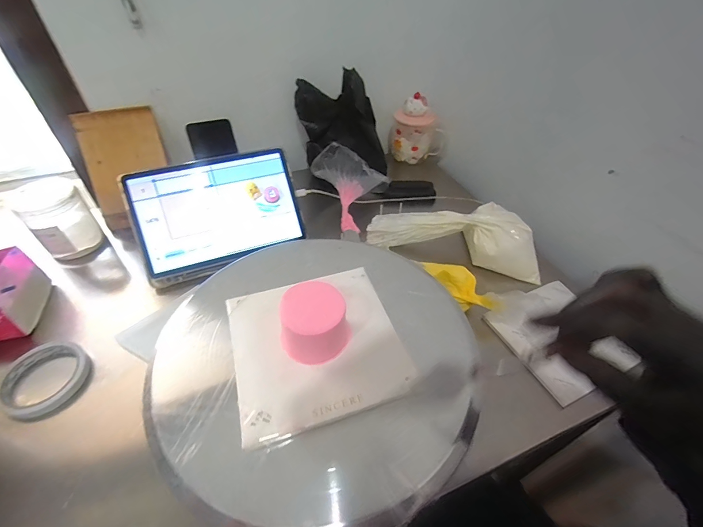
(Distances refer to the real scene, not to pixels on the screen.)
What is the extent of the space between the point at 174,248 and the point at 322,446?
1.349ft

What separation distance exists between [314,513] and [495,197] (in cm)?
68.7

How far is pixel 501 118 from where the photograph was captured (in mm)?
572

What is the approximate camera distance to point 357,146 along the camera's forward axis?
0.649 m

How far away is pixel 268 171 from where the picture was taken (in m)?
0.580

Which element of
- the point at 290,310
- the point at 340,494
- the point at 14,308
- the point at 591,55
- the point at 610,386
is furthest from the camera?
the point at 14,308

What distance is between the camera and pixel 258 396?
0.275 m

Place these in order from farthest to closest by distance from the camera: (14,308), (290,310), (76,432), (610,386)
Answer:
(76,432), (14,308), (290,310), (610,386)

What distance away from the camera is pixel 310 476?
0.808 feet

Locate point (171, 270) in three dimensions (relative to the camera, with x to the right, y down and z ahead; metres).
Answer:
(-0.281, 0.010, 0.537)

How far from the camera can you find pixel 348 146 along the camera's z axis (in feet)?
2.132

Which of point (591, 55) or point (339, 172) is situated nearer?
point (591, 55)

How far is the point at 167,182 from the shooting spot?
535mm

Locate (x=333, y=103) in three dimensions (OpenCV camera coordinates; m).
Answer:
(-0.033, -0.291, 0.624)

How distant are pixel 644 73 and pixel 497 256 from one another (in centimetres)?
29.5

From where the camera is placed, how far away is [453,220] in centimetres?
56.6

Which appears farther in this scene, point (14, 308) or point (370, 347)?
point (14, 308)

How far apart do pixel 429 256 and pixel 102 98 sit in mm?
641

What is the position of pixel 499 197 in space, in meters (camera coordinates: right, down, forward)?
(0.313, -0.141, 0.728)

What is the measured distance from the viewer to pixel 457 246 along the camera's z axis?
644 mm

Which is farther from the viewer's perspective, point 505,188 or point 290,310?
point 505,188

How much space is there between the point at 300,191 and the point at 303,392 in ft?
1.316

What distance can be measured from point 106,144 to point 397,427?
2.176ft
